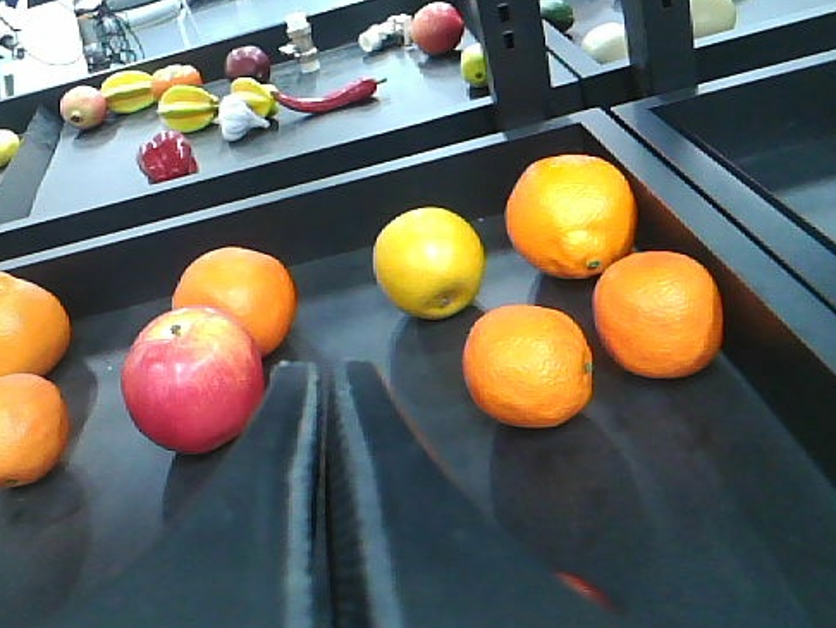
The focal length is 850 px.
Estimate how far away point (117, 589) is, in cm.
6.7
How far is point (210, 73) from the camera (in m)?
1.531
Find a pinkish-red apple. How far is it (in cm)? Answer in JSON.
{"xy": [437, 23], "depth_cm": 127.0}
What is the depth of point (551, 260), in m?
0.630
